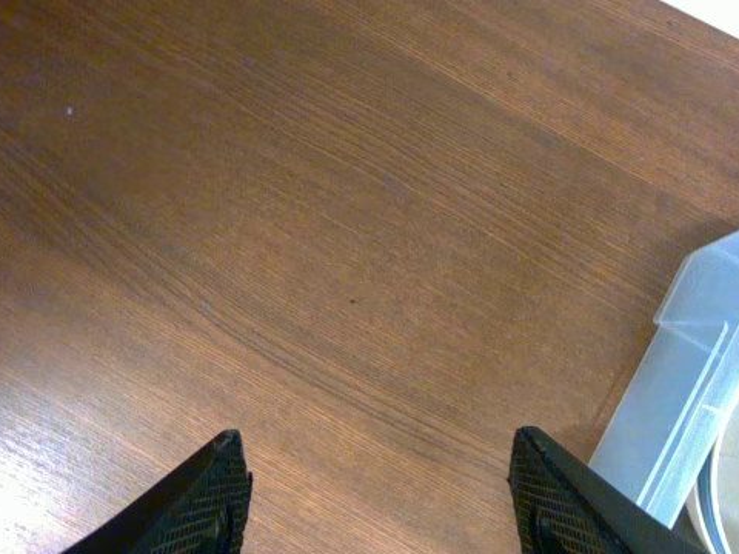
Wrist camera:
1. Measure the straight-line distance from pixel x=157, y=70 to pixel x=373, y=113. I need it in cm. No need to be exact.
roughly 18cm
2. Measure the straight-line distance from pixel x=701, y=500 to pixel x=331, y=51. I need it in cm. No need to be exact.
roughly 43cm
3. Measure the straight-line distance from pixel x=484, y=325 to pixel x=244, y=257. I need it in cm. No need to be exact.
roughly 19cm
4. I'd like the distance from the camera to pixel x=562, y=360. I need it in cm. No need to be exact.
roughly 38cm
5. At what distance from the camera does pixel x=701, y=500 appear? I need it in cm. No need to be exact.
roughly 32cm
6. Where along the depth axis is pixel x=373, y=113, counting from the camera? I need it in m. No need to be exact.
roughly 0.41m
